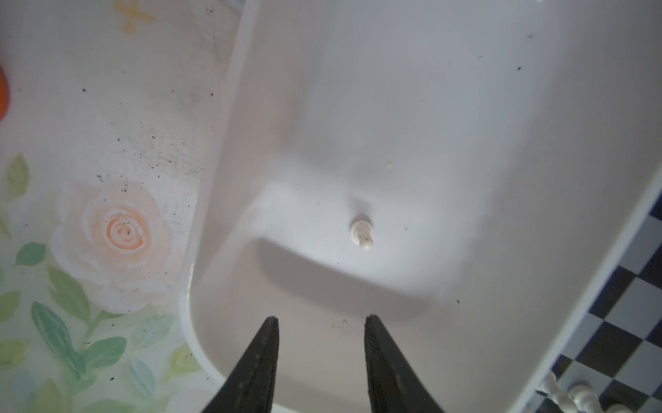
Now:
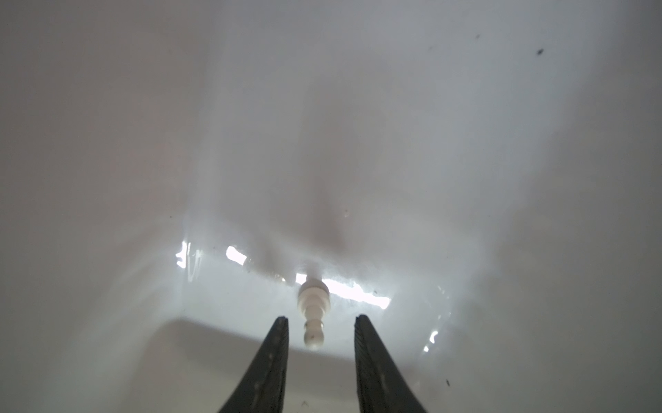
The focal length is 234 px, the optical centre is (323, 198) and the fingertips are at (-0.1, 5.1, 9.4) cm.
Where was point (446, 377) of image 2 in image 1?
[457, 297]
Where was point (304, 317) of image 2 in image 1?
[356, 236]
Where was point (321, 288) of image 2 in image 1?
[367, 221]
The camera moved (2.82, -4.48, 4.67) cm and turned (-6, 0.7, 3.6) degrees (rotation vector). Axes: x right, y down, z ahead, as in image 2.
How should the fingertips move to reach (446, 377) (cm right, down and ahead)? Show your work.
Match in image 1: (457, 297)
Lens distortion: small
Corrected for the turn = (457, 297) rotated by (6, -0.7, -3.6) degrees = (454, 261)
Parallax in y = 261 − 377 = -116 px
Pixels from centre = 261 − 198 = 63 px
Depth = (focal length × move down − pixels from centre × move ahead) ÷ parallax = (234 × (-4.48) − 63 × 4.67) ÷ (-116) = (-1048.32 − 294.21) ÷ (-116) = -1342.53 ÷ (-116) = 11.6 cm
Right of the camera ≈ 6.1 cm
Down from the camera ≈ 8.3 cm
Offset = (right, down, depth) − fingertips = (6.1, 8.3, 11.6) − (-0.1, 5.1, 9.4) = (6.2, 3.2, 2.2) cm
Would closing now pinch that exact spot? no
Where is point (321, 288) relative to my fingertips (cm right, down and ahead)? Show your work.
Match in image 1: (367, 221)
Lens distortion: small
Corrected for the turn = (367, 221) rotated by (6, -0.7, -3.6) degrees = (364, 194)
Parallax in y = 194 − 288 = -94 px
Pixels from centre = 194 − 198 = -4 px
Depth = (focal length × move down − pixels from centre × move ahead) ÷ parallax = (234 × (-4.48) − (-4) × 4.67) ÷ (-94) = (-1048.32 − (-18.68)) ÷ (-94) = -1029.64 ÷ (-94) = 11.0 cm
Right of the camera ≈ -0.1 cm
Down from the camera ≈ 4.0 cm
Offset = (right, down, depth) − fingertips = (-0.1, 4.0, 11.0) − (-0.1, 5.1, 9.4) = (0.0, -1.1, 1.6) cm
Would closing now pinch that exact spot? no
